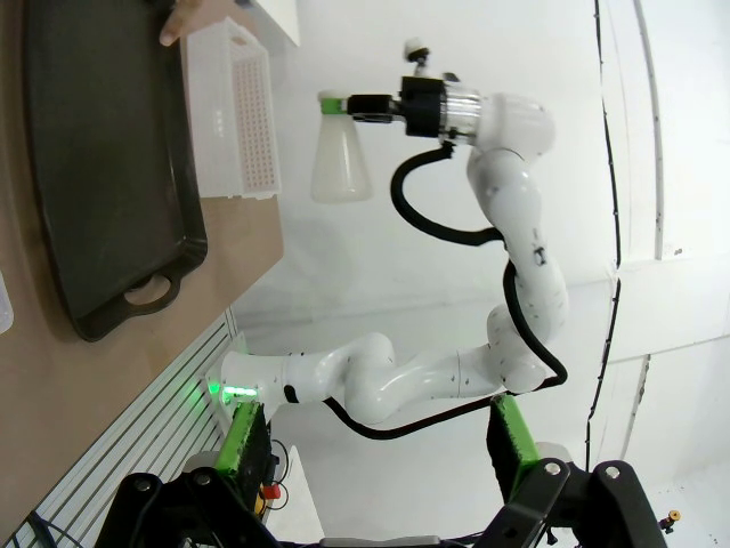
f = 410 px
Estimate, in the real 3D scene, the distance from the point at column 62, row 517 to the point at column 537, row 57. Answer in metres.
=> 2.00 meters
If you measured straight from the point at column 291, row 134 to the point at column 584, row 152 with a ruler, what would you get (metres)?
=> 1.26 meters
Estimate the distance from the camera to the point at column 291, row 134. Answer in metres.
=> 1.60 meters
